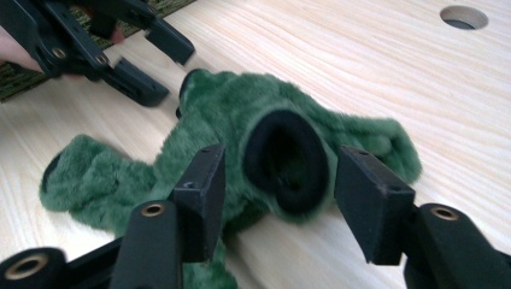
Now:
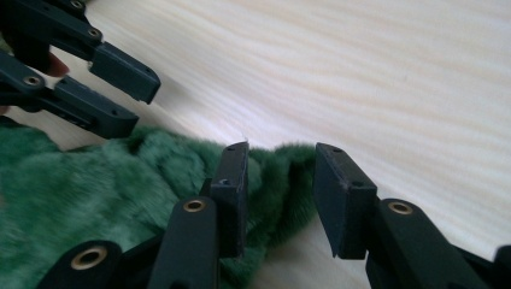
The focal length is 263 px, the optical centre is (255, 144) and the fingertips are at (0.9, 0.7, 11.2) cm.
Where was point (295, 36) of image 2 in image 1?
[362, 54]
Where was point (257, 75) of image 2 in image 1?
[331, 79]
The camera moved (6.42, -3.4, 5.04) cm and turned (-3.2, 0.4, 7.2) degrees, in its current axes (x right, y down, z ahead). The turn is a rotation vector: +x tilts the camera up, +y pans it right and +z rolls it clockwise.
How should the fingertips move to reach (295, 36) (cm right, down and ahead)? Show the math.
Same point in image 1: (362, 54)
Lens distortion: small
Corrected for the turn = (362, 54) rotated by (3.2, -0.4, -7.2) degrees = (349, 25)
Shift in x = 349 − 295 = 54 px
Pixels from centre = 349 − 255 = 94 px
Depth = (focal length × move right − pixels from centre × move ahead) / shift = (263 × 6.42 − 94 × 5.04) / 54 = (1688.46 − 473.76) / 54 = 1214.7 / 54 = 22.5 cm
Right of the camera = (x − centre x) × depth / focal length = (295 − 255) × 22.5 / 263 = 3.4 cm
Down from the camera = (y − centre y) × depth / focal length = (36 − 144) × 22.5 / 263 = -9.2 cm
Offset = (right, down, depth) − fingertips = (3.4, -9.2, 22.5) − (0.9, 0.7, 11.2) = (2.5, -9.9, 11.3) cm
Between the fingers? no
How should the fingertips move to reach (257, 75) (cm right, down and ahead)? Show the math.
Same point in image 1: (331, 79)
Lens distortion: small
Corrected for the turn = (331, 79) rotated by (3.2, -0.4, -7.2) degrees = (320, 54)
Shift in x = 320 − 257 = 63 px
Pixels from centre = 320 − 255 = 65 px
Depth = (focal length × move right − pixels from centre × move ahead) / shift = (263 × 6.42 − 65 × 5.04) / 63 = (1688.46 − 327.6) / 63 = 1360.86 / 63 = 21.6 cm
Right of the camera = (x − centre x) × depth / focal length = (257 − 255) × 21.6 / 263 = 0.2 cm
Down from the camera = (y − centre y) × depth / focal length = (75 − 144) × 21.6 / 263 = -5.7 cm
Offset = (right, down, depth) − fingertips = (0.2, -5.7, 21.6) − (0.9, 0.7, 11.2) = (-0.7, -6.4, 10.4) cm
Between the fingers? no
